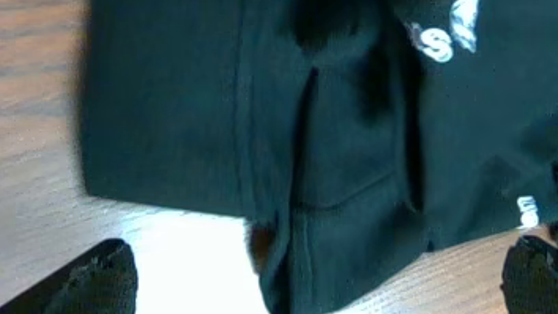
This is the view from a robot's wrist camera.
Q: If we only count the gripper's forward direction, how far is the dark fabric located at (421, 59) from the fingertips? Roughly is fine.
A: 0.08 m.
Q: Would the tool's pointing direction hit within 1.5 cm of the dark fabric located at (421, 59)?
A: No.
